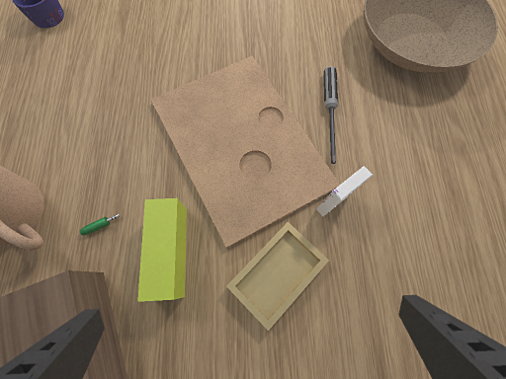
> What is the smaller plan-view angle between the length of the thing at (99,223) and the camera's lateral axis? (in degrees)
27
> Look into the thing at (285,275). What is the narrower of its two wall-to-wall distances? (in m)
0.044
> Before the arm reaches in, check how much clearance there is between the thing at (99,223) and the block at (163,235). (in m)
0.040
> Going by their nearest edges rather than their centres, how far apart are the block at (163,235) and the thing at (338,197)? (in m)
0.145
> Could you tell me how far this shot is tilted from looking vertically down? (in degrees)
18
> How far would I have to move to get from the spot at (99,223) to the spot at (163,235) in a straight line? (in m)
0.087
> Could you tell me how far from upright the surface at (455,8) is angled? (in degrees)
41
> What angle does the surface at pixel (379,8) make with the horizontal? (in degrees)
45
